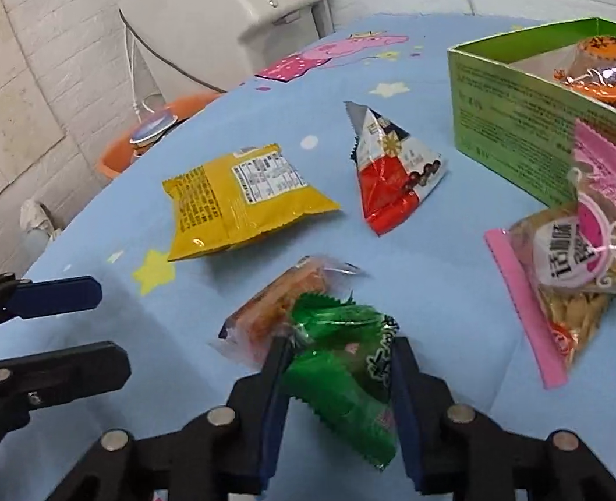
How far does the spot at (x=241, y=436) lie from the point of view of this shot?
7.5 cm
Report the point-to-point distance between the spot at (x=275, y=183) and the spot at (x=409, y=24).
48.3 cm
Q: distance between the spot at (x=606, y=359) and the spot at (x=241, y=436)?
13.3 cm
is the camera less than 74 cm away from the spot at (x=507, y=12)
yes
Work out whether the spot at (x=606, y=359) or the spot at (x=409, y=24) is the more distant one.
the spot at (x=409, y=24)
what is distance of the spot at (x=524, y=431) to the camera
9.6 cm
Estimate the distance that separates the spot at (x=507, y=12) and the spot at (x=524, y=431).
63.1 cm
